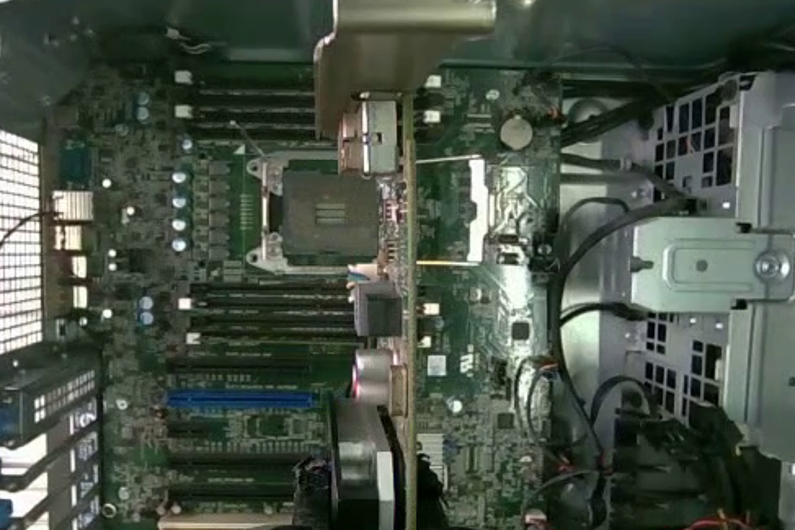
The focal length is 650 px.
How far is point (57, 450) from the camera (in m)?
0.341
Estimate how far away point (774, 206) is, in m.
0.322
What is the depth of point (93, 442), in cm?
39.6
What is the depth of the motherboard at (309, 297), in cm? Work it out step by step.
True span ≈ 28.8 cm
Endpoints: (75, 310), (540, 285)
Span in pixels = √((540 − 75)² + (310 − 285)²) = 466 px
Distance = focal length × true span / span in pixels = 650 × 28.8 / 466 = 40.2 cm
